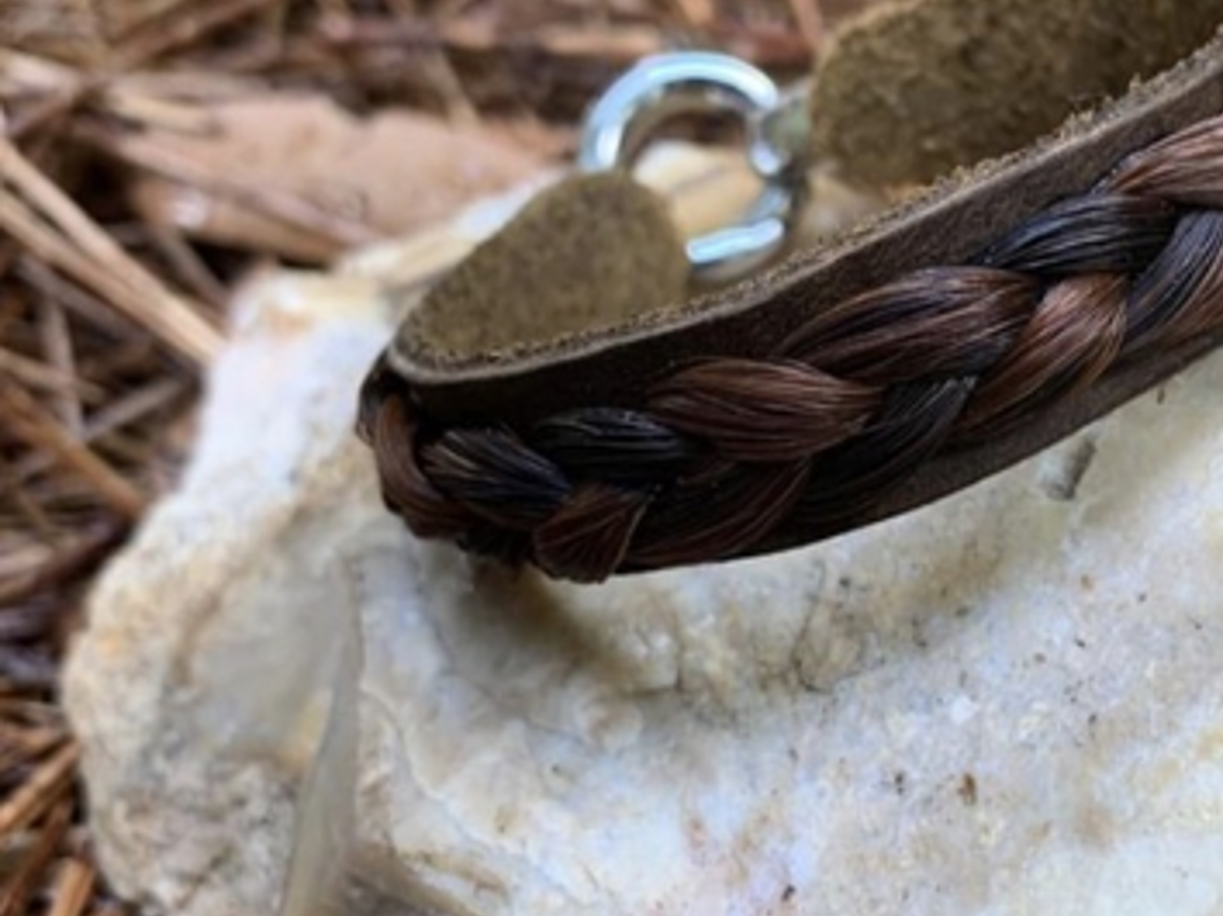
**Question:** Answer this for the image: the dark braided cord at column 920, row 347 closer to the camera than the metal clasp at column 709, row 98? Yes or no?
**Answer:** yes

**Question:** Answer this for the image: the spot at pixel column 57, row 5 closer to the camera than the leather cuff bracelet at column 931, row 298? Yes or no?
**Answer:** no

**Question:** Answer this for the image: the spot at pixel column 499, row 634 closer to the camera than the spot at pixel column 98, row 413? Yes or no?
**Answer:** yes

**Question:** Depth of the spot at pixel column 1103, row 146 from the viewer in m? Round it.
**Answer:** ~0.19 meters

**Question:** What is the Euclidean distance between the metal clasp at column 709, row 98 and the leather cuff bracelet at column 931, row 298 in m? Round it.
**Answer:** ~0.06 meters

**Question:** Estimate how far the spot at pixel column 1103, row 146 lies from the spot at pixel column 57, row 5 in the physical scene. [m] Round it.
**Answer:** ~0.12 meters

